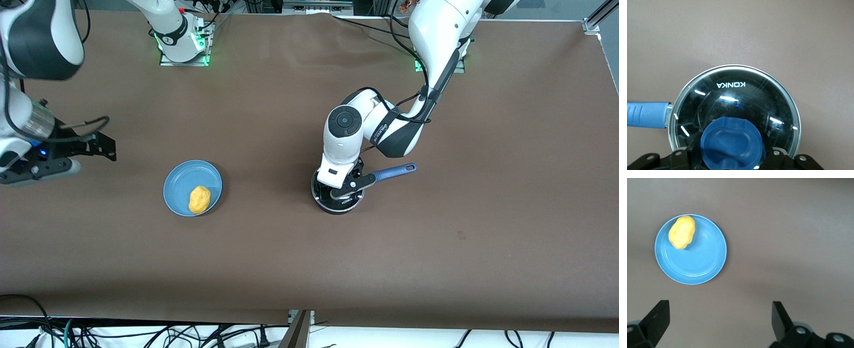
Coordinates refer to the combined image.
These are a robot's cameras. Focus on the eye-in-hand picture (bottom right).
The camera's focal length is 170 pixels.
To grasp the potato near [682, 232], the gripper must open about 6 cm.
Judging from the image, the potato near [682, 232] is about 9 cm long.
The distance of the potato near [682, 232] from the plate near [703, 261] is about 11 cm.
